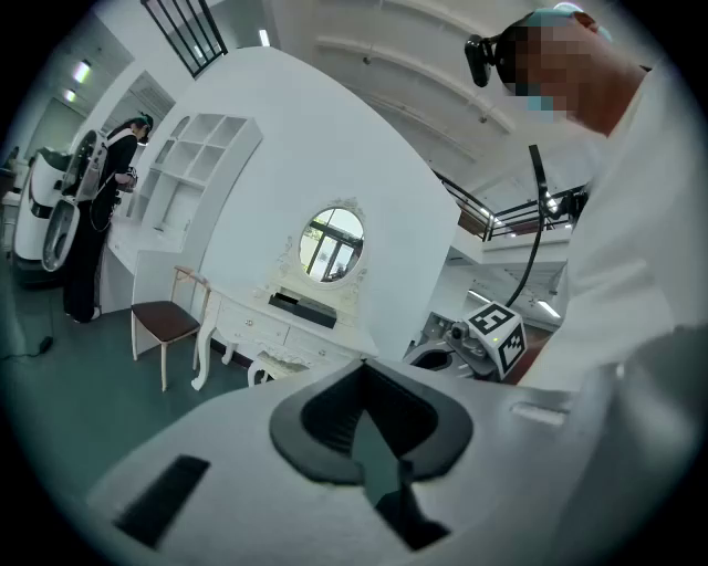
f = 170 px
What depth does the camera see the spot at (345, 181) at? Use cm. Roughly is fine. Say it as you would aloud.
One hundred twenty centimetres.
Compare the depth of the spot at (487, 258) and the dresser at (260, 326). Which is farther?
The spot at (487, 258).
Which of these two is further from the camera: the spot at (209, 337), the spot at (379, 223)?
The spot at (379, 223).
